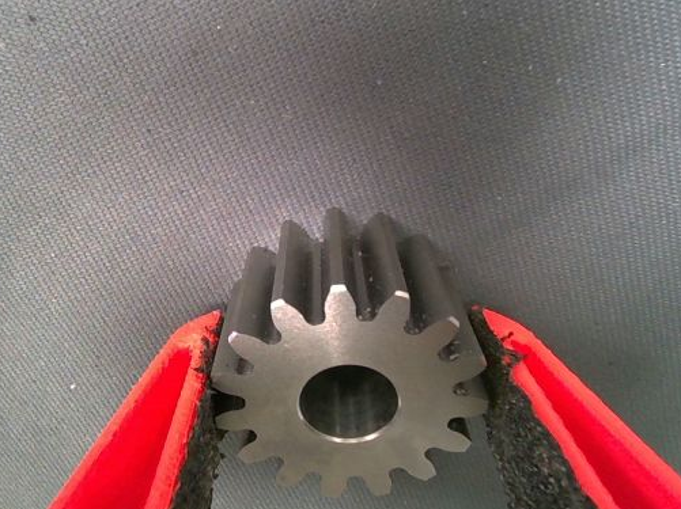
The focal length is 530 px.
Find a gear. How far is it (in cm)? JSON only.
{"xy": [354, 379], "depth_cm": 8.8}
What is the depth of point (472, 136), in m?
0.085
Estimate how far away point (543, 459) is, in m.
0.067
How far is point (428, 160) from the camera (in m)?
0.087
